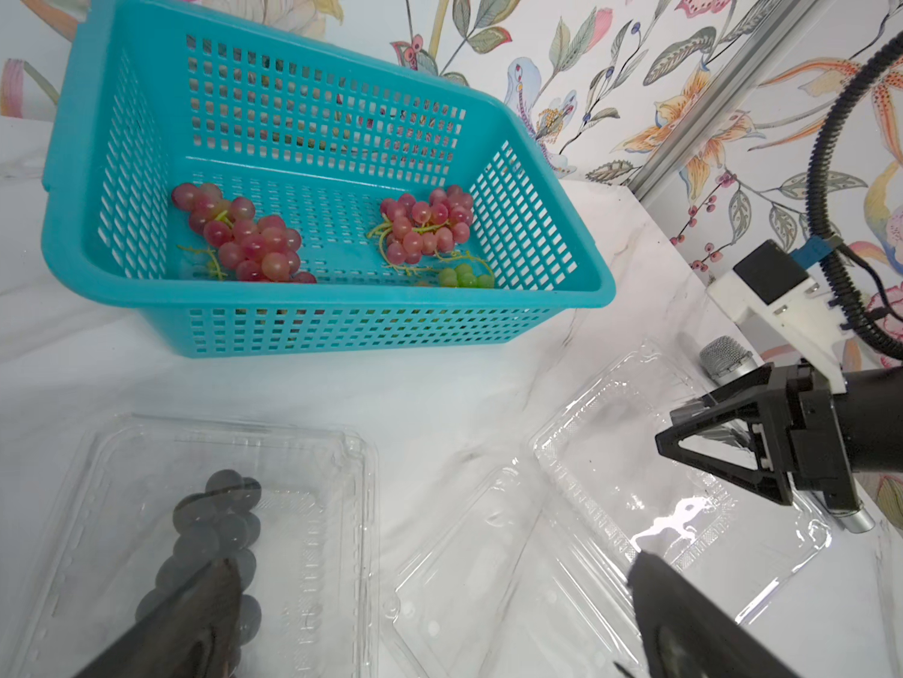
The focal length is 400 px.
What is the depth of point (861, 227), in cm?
52.3
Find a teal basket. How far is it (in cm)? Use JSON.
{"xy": [200, 96], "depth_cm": 32.5}
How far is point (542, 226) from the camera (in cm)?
37.4
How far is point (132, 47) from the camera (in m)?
0.278
